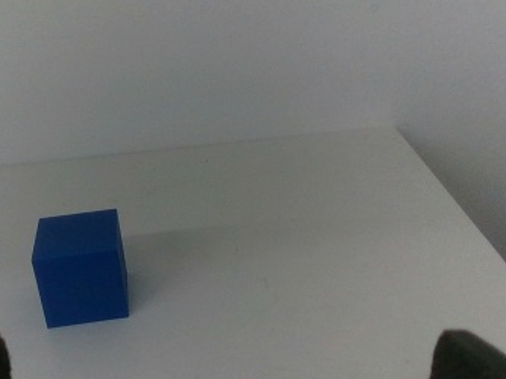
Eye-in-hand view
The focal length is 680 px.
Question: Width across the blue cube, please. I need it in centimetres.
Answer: 5.2 centimetres

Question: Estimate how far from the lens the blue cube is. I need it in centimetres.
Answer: 39.6 centimetres

